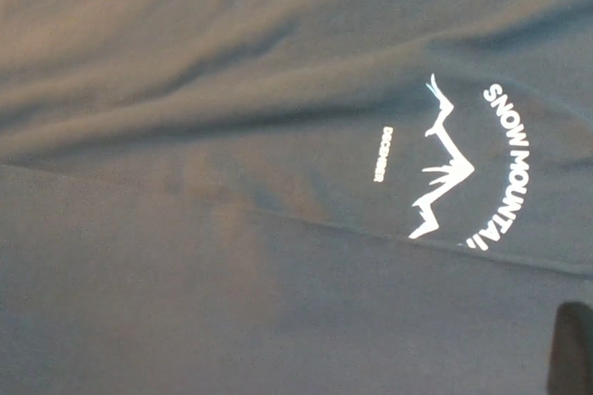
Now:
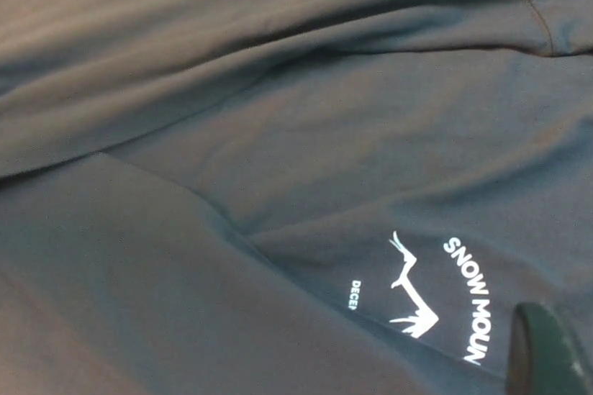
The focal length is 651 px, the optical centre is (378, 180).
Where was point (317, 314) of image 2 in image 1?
[347, 157]
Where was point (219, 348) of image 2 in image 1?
[244, 187]
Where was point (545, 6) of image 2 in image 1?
out of view
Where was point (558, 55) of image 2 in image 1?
out of view
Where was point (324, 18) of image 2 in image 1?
out of view
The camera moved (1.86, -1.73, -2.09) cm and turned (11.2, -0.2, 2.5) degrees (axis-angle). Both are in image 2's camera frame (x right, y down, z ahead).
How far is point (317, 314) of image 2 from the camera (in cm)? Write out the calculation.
In image 1: (347, 157)
Lens distortion: small
With the camera's turn undone = (347, 157) rotated by (-11.2, 0.2, -2.5) degrees = (351, 286)
Shift in x = 351 - 317 = 34 px
Pixels from centre = 351 - 378 = -27 px
Depth = (focal length * move right - pixels from centre * move ahead) / shift = (651 * 1.86 - (-27) * (-2.09)) / 34 = (1210.86 - 56.43) / 34 = 1154.43 / 34 = 34.0 cm
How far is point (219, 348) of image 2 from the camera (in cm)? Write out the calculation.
In image 1: (244, 187)
Lens distortion: small
With the camera's turn undone = (244, 187) rotated by (-11.2, 0.2, -2.5) degrees = (247, 322)
Shift in x = 247 - 219 = 28 px
Pixels from centre = 247 - 378 = -131 px
Depth = (focal length * move right - pixels from centre * move ahead) / shift = (651 * 1.86 - (-131) * (-2.09)) / 28 = (1210.86 - 273.79) / 28 = 937.07 / 28 = 33.5 cm
